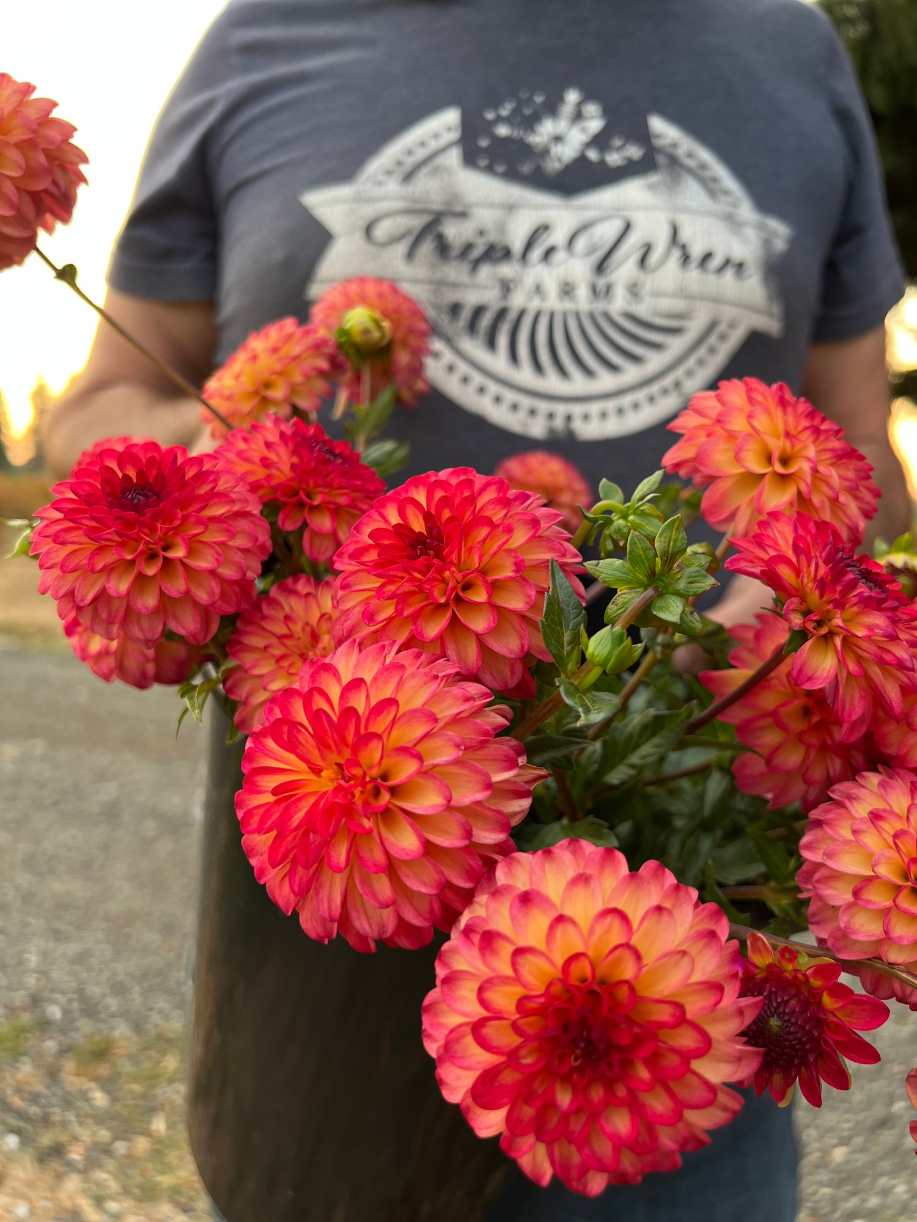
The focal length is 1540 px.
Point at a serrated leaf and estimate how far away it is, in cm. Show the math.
Pixel: (562, 622)
Edge pixels: (554, 559), (567, 674)
Apparent size = √((567 - 554)² + (674 - 559)²) = 116 px
Actual size ≈ 4.2 cm
Depth = focal length · actual size / apparent size = 1540 · 4.2 / 116 = 55.8 cm
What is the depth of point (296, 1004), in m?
0.649
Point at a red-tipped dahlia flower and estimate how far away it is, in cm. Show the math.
Pixel: (589, 1017)
Edge pixels: (526, 853), (648, 1168)
Apparent size = √((648 - 526)² + (1168 - 853)²) = 338 px
Actual size ≈ 11.2 cm
Depth = focal length · actual size / apparent size = 1540 · 11.2 / 338 = 51.0 cm
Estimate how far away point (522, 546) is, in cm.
56.3
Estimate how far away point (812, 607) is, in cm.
55.8
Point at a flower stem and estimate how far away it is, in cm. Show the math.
Pixel: (128, 337)
Edge pixels: (35, 249), (228, 428)
Apparent size = √((228 - 35)² + (428 - 249)²) = 263 px
Actual size ≈ 11.5 cm
Depth = focal length · actual size / apparent size = 1540 · 11.5 / 263 = 67.3 cm
